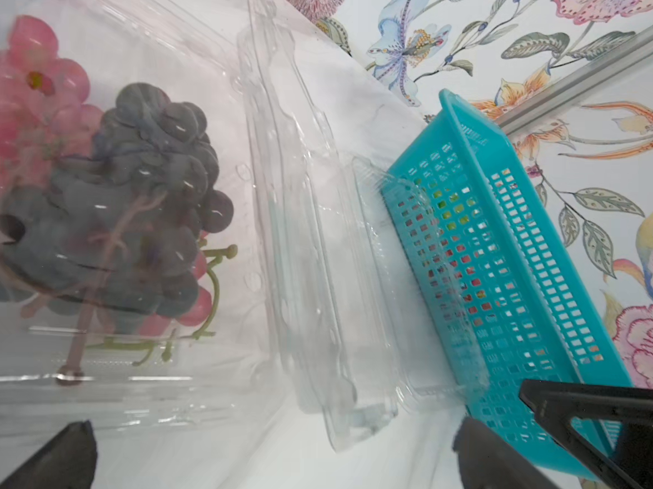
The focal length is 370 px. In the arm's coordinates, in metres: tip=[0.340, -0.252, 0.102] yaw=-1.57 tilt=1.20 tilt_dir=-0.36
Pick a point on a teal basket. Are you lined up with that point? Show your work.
Teal basket: at (488, 256)
Going straight down, the gripper lands at: (126, 464)
Error right in the image ≈ 0.249 m
Error up in the image ≈ 0.153 m
Image right, in the arm's axes = (cos(yaw), sin(yaw)) = (cos(-1.57), sin(-1.57)) = (0.001, -1.000)
Image up, in the arm's axes = (-sin(yaw), cos(yaw)) = (1.000, 0.001)
Move = error right * image right + error up * image up = 0.249 * (0.001, -1.000) + 0.153 * (1.000, 0.001) = (0.153, -0.249) m
Target = tip + move = (0.340, -0.252) + (0.153, -0.249) = (0.493, -0.501) m
Length of the move = sqrt(0.153^2 + (-0.249)^2) = 0.292 m
Lined up (within 0.02 m)? 0.292 >= 0.02, so no
